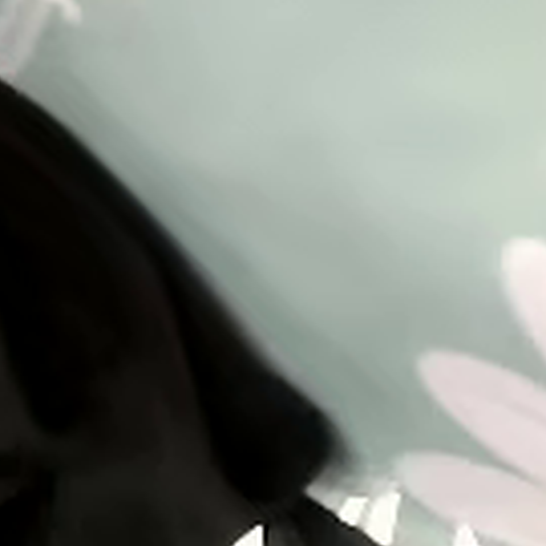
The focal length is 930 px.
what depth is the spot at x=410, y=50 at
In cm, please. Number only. 14.0
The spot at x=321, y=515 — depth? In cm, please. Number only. 17.0
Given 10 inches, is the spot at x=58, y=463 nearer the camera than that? Yes
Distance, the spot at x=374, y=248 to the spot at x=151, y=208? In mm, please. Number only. 42
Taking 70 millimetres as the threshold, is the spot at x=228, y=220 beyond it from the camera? Yes
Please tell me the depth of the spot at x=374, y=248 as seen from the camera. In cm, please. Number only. 15.9
